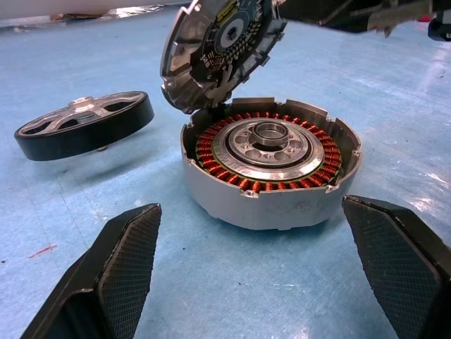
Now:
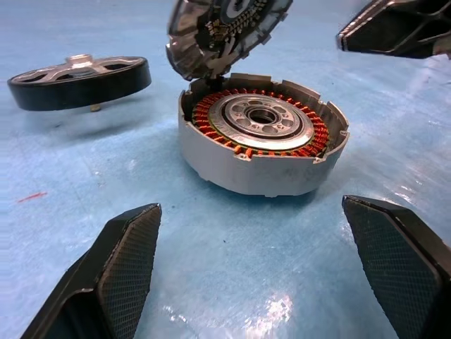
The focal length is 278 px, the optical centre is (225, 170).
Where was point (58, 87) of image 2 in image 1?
[61, 137]
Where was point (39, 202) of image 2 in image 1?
[50, 256]
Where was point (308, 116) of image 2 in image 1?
[316, 136]
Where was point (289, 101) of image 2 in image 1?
[295, 121]
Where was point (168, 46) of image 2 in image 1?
[163, 87]
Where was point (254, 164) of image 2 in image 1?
[262, 201]
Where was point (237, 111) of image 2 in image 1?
[240, 142]
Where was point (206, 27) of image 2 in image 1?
[201, 61]
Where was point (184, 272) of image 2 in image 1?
[199, 323]
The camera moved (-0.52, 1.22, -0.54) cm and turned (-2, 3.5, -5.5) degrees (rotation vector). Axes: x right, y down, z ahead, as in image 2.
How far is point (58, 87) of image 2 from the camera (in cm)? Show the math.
In image 1: (61, 137)
Lens distortion: small
Without the rotation = (61, 137) rotated by (2, -3.5, 5.5) degrees = (41, 108)
Parallax in y = 108 - 87 = 21 px
Pixels from centre = 108 - 170 = -62 px
Depth = (focal length × move down - pixels from centre × move ahead) / parallax = (278 × 1.22 - (-62) × (-0.54)) / 21 = (339.16 - 33.48) / 21 = 305.68 / 21 = 14.6 cm
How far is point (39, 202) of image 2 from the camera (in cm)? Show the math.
In image 1: (50, 256)
Lens distortion: small
Without the rotation = (50, 256) rotated by (2, -3.5, 5.5) degrees = (20, 230)
Parallax in y = 230 - 202 = 28 px
Pixels from centre = 230 - 170 = 60 px
Depth = (focal length × move down - pixels from centre × move ahead) / parallax = (278 × 1.22 - 60 × (-0.54)) / 28 = (339.16 - (-32.4)) / 28 = 371.56 / 28 = 13.3 cm
